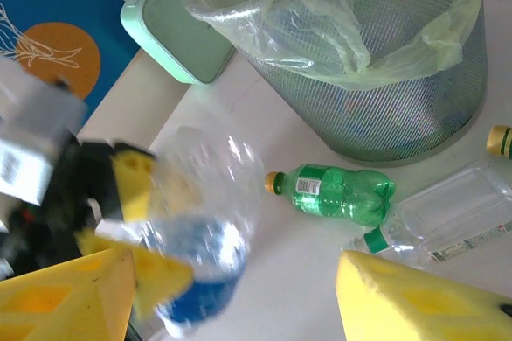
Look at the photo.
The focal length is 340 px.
> Lateral shift needed to align the end effector with the green bottle (cm)?
10.9 cm to the right
> What distance separates the green bottle from the camera (cm)?
38.6 cm
